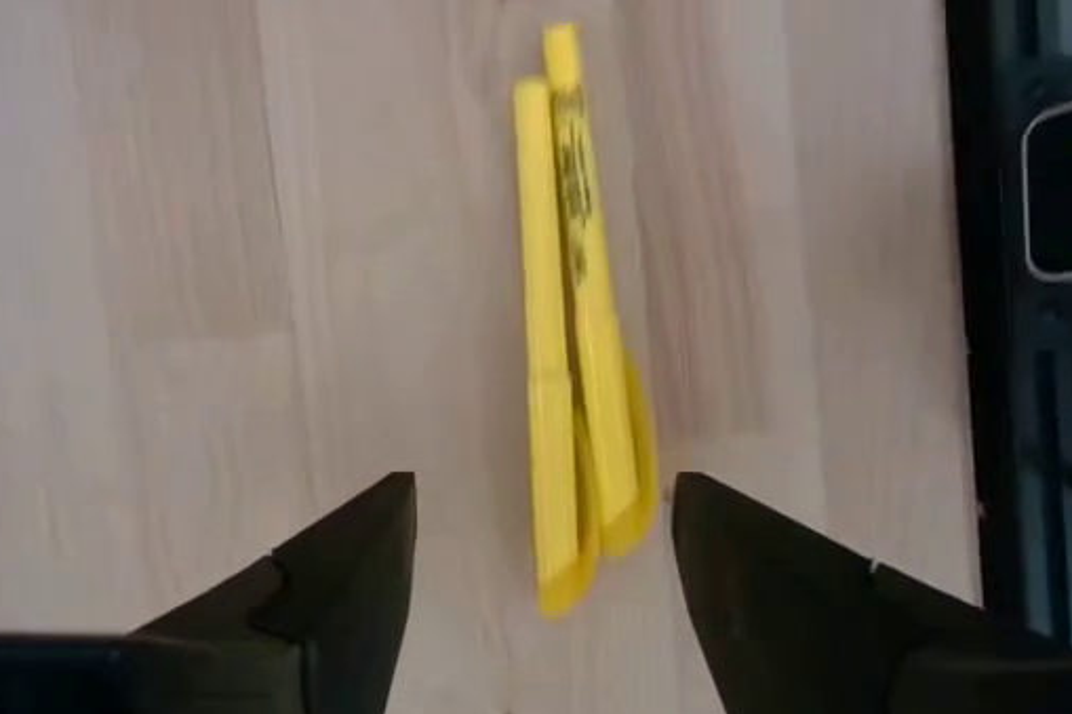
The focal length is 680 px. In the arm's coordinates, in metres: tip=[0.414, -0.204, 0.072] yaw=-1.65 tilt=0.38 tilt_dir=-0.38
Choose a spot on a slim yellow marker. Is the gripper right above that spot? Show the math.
Slim yellow marker: pixel (567, 548)
Where the gripper would land: (465, 459)
Offset right in the picture: about 0.025 m
Offset up in the picture: about -0.022 m
Picture right, in the arm's axes = (cos(yaw), sin(yaw)) = (cos(-1.65), sin(-1.65)) = (-0.079, -0.997)
Picture up, in the arm's axes = (-sin(yaw), cos(yaw)) = (0.997, -0.079)
Move = offset right * picture right + offset up * picture up = 0.025 * (-0.079, -0.997) + (-0.022) * (0.997, -0.079) = (-0.024, -0.023) m
Goal = tip + move = (0.414, -0.204) + (-0.024, -0.023) = (0.390, -0.227) m
Distance to move = sqrt((-0.024)^2 + (-0.023)^2) = 0.033 m
Lined up (within 0.02 m)? 0.033 >= 0.02, so no
